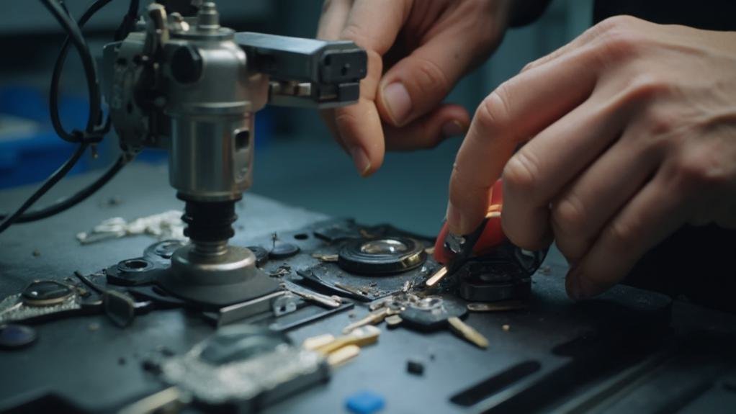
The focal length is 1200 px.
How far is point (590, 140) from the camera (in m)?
0.46
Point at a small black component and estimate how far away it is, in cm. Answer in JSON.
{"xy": [381, 255], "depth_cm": 51.8}
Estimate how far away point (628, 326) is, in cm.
46.8
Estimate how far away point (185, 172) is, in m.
0.46
